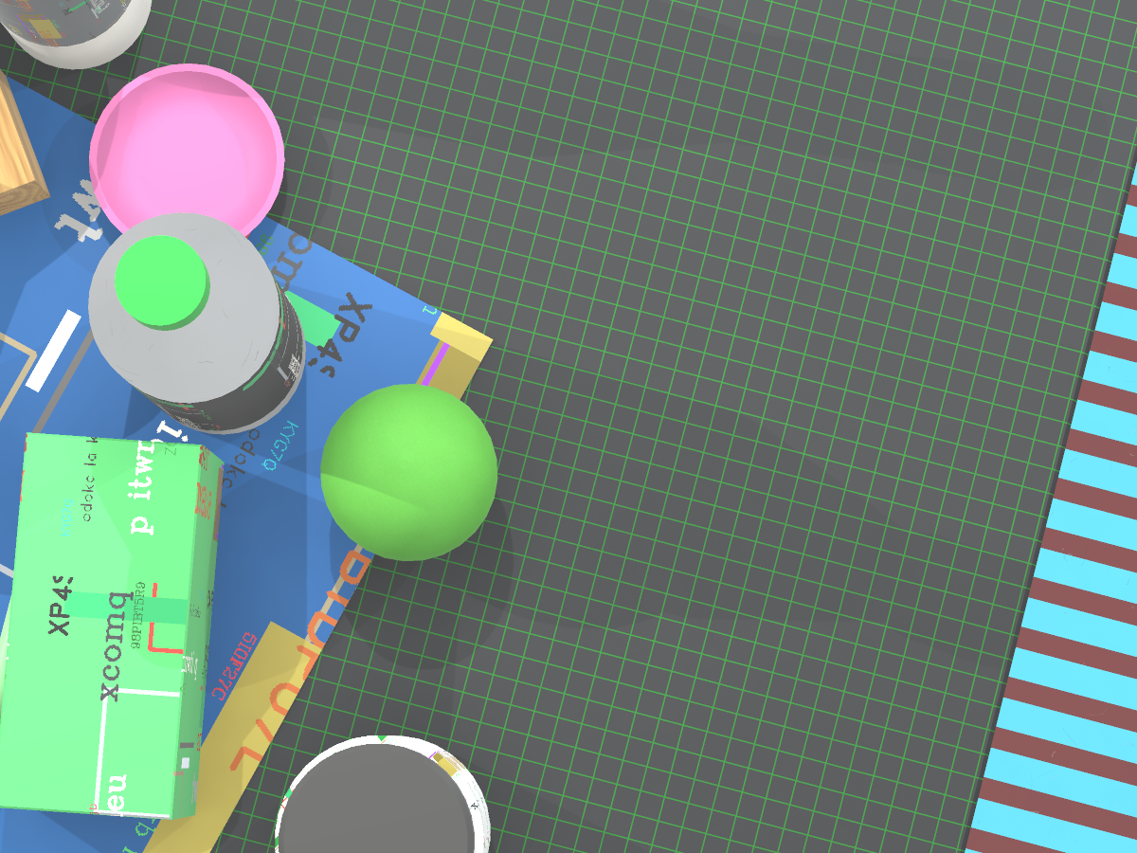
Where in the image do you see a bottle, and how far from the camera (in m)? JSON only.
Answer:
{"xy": [197, 323], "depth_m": 1.033}

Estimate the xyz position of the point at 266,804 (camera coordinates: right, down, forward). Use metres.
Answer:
(-0.116, 0.145, 1.179)

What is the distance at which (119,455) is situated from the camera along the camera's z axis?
1119 millimetres

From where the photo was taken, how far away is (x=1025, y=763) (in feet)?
5.911

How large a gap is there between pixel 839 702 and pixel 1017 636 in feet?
0.242

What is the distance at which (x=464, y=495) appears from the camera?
1.133 metres

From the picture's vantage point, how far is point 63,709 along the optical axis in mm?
1110

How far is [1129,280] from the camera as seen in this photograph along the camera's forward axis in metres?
1.831

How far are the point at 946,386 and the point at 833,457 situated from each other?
52 millimetres

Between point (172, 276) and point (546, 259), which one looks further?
point (546, 259)

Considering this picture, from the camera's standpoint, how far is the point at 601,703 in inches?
46.58

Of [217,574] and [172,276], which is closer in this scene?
[172,276]

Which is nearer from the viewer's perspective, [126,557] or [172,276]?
[172,276]

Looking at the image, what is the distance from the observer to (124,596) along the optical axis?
1114 millimetres

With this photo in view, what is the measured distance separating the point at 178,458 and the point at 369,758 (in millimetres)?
140

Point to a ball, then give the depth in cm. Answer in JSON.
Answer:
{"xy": [408, 472], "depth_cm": 112.4}

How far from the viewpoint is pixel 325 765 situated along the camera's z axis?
1.060 m

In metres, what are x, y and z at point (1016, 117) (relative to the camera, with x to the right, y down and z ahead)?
(0.176, -0.121, 1.207)

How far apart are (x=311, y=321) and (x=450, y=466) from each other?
0.344 feet
